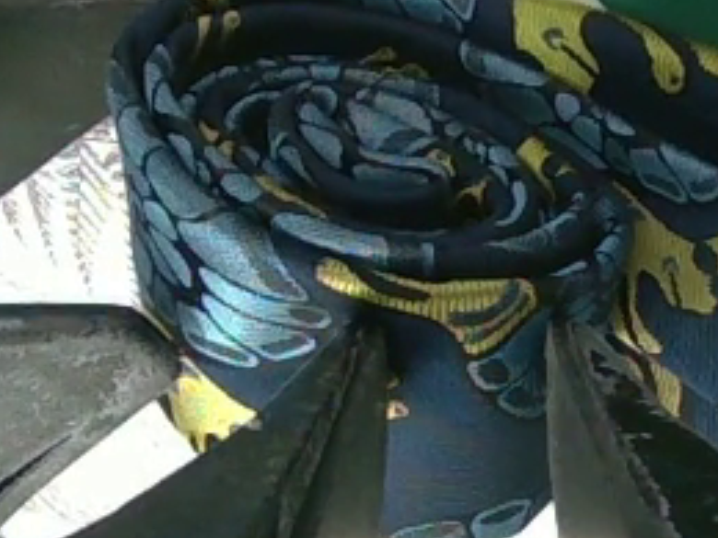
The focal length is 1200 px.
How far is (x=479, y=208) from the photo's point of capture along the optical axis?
150mm

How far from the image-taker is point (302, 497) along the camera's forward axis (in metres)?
0.093

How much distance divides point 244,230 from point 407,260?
0.065 feet

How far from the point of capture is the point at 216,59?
0.555 ft

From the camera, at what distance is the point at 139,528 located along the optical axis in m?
0.087

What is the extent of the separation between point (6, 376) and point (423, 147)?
0.194 ft

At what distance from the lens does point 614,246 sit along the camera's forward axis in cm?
14.6

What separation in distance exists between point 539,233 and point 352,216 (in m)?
0.023

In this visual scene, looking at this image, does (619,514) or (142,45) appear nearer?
(619,514)

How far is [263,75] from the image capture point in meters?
0.164

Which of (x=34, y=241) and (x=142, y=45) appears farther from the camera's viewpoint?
(x=34, y=241)

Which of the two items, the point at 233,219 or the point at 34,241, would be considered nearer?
the point at 233,219

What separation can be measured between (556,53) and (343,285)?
4.6cm

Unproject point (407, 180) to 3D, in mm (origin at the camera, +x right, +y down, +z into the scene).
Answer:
(6, -11, 149)

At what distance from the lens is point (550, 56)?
6.25 inches

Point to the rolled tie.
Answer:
(396, 161)

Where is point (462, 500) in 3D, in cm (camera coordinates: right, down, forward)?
(1.4, 3.1, 16.0)

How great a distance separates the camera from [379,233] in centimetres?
14.1
